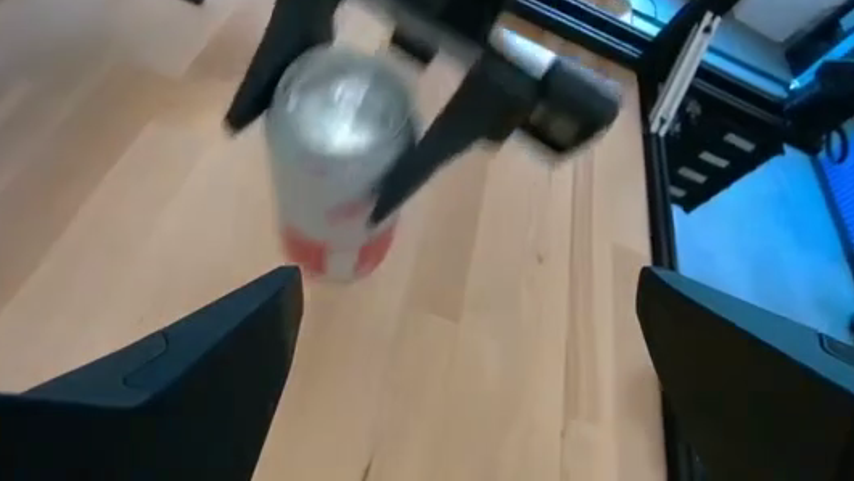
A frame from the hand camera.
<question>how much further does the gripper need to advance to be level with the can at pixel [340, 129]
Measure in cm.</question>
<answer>11.6 cm</answer>
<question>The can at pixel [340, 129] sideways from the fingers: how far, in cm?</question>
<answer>Left by 4.3 cm</answer>
